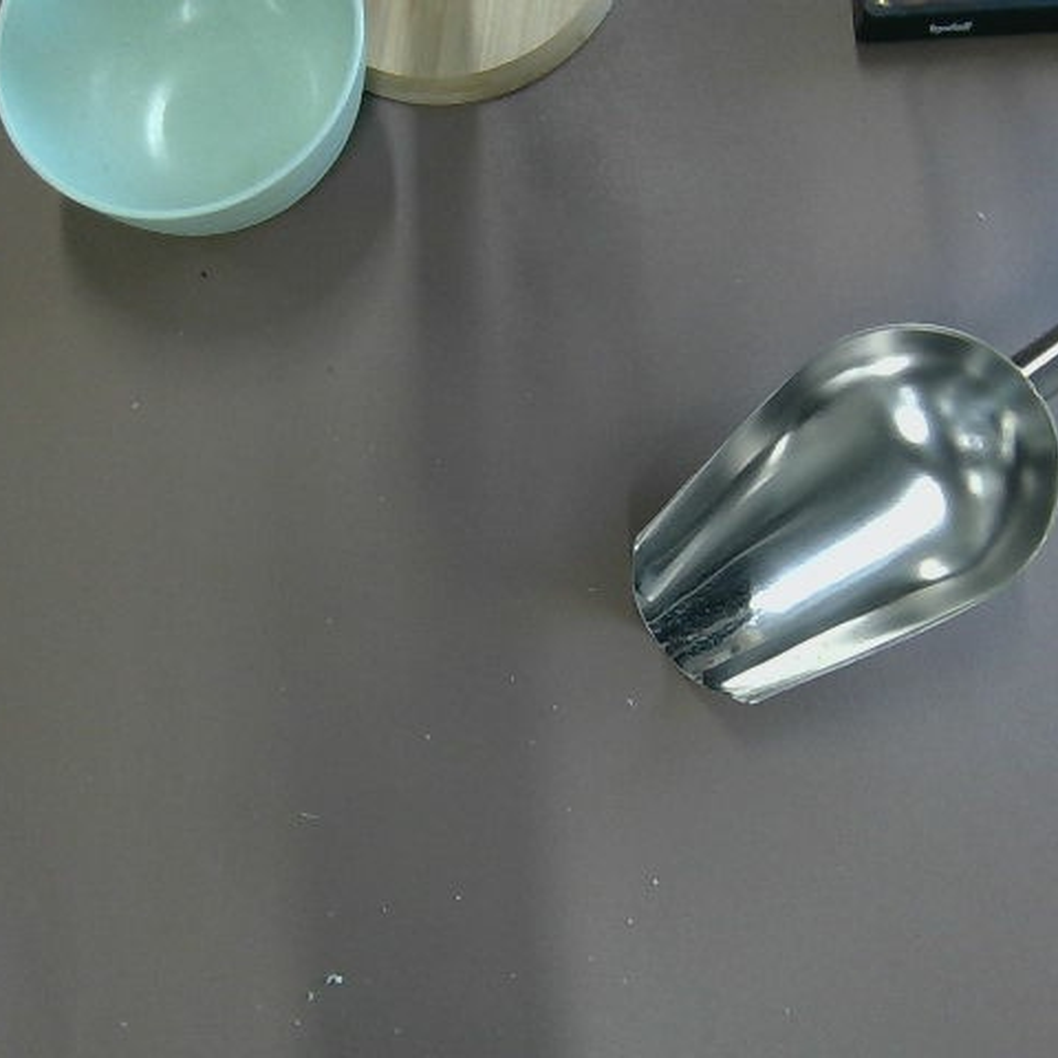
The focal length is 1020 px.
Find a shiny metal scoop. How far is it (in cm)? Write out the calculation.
Position in the image: (891, 486)
Opposite edges: (900, 326), (1020, 567)
Size in pixels = sqrt((1020 - 900)^2 + (567 - 326)^2) = 269 px
True size ≈ 8.8 cm
Distance = focal length * true size / size in pixels = 1020 * 8.8 / 269 = 33.4 cm
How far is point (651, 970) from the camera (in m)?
0.355
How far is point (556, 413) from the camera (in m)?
0.385
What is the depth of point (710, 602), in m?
0.357
